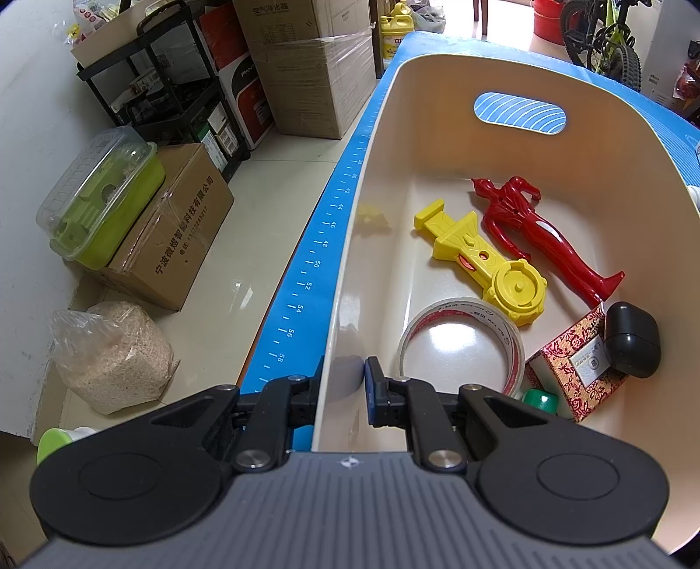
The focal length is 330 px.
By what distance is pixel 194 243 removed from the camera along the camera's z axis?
75.2cm

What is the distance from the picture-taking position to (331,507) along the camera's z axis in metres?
0.047

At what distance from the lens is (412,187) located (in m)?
0.253

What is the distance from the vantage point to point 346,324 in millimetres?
111

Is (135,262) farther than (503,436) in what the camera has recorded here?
Yes

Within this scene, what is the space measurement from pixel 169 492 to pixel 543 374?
192 millimetres

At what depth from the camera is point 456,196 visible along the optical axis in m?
0.252

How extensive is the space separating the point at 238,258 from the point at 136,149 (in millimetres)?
384

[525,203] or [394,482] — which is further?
[525,203]

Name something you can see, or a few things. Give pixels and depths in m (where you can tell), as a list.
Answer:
- red patterned box [573,363]: 0.152 m
- black rounded case [632,346]
- green cap [541,401]
- glossy cream plastic bin [547,79]: 0.173 m
- clear tape roll [464,346]
- yellow toy launcher [481,263]: 0.206 m

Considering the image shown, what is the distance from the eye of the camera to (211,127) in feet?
2.593

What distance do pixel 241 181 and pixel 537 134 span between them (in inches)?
34.84

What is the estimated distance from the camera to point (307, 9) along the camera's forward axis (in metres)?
0.562

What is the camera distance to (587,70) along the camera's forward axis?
359 millimetres

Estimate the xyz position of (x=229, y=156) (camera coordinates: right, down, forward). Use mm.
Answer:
(-372, -406, 905)

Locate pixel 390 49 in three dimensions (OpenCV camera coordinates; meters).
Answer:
(0.167, -0.974, 1.067)

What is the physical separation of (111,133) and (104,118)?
0.827 feet

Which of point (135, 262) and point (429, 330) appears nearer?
point (429, 330)
